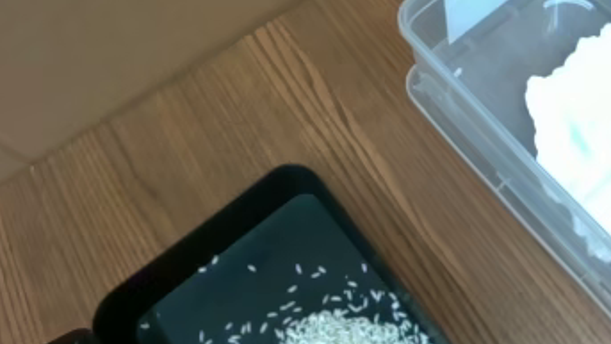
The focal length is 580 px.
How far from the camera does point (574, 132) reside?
399 mm

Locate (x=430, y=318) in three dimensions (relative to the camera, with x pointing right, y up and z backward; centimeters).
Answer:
(8.7, -10.2, -39.7)

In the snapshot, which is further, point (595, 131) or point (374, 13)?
point (374, 13)

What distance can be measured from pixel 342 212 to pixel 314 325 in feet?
0.269

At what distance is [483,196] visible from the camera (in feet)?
1.368

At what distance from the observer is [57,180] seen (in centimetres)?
51.0

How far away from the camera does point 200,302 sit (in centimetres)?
44.0

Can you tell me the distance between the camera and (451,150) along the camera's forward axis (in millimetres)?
435

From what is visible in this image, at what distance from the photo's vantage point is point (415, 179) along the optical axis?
435 mm

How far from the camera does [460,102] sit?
37.9 cm

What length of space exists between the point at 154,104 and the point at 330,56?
15.6 cm

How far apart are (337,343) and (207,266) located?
0.115 m

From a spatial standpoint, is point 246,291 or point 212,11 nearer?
point 246,291

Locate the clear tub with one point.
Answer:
[456,6]

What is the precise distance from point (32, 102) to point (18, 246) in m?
0.119

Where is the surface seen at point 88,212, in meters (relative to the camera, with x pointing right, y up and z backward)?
(-0.171, -0.033, -0.492)

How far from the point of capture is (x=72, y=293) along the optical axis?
0.472 metres

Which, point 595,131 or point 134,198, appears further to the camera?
point 134,198
